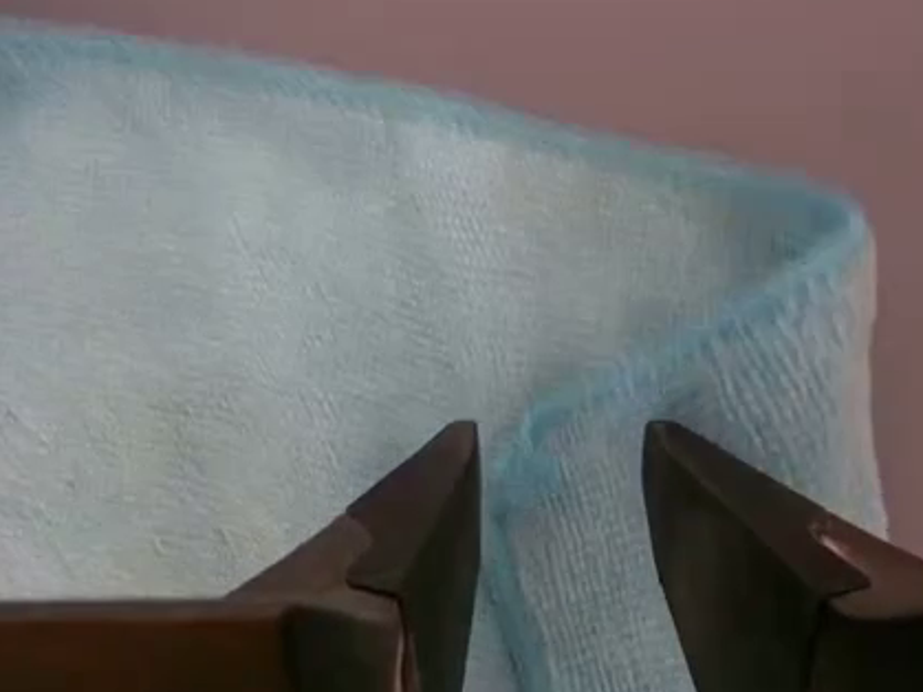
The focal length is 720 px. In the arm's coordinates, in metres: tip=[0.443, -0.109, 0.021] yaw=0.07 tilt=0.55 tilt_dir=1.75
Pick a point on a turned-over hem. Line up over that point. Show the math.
Turned-over hem: pixel (545, 448)
Where the gripper would land: (560, 459)
Offset right in the image ≈ -0.003 m
Offset up in the image ≈ 0.002 m
Image right, in the arm's axes = (cos(yaw), sin(yaw)) = (cos(0.07), sin(0.07)) = (0.998, 0.070)
Image up, in the arm's axes = (-sin(yaw), cos(yaw)) = (-0.070, 0.998)
Move = offset right × image right + offset up × image up = -0.003 × (0.998, 0.070) + 0.002 × (-0.070, 0.998) = (-0.003, 0.002) m
Target = tip + move = (0.443, -0.109) + (-0.003, 0.002) = (0.440, -0.107) m
Length of the move = √((-0.003)² + 0.002²) = 0.004 m
Lined up before moving (within 0.02 m)? 0.004 < 0.02, so yes
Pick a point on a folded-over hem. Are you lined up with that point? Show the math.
Folded-over hem: pixel (666, 360)
Where the gripper would land: (560, 459)
Offset right in the image ≈ 0.018 m
Offset up in the image ≈ 0.016 m
Image right, in the arm's axes = (cos(yaw), sin(yaw)) = (cos(0.07), sin(0.07)) = (0.998, 0.070)
Image up, in the arm's axes = (-sin(yaw), cos(yaw)) = (-0.070, 0.998)
Move = offset right × image right + offset up × image up = 0.018 × (0.998, 0.070) + 0.016 × (-0.070, 0.998) = (0.017, 0.017) m
Target = tip + move = (0.443, -0.109) + (0.017, 0.017) = (0.460, -0.092) m
Length of the move = √(0.017² + 0.017²) = 0.024 m
Lined up (within 0.02 m)? 0.024 ≥ 0.02, so no
